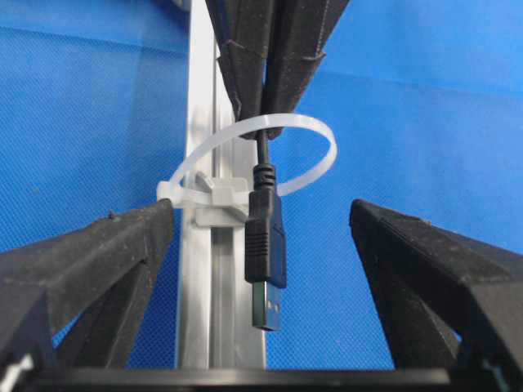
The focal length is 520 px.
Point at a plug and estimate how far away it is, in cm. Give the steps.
Location: (265, 256)
Edges: (265, 163), (265, 330)
Size in pixels = 330 - 163 = 167 px
Actual size ≈ 5.0 cm
Depth = focal length * actual size / size in pixels = 520 * 5.0 / 167 = 15.6 cm
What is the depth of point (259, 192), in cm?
15.7
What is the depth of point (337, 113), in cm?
26.6
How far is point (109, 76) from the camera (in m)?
0.252
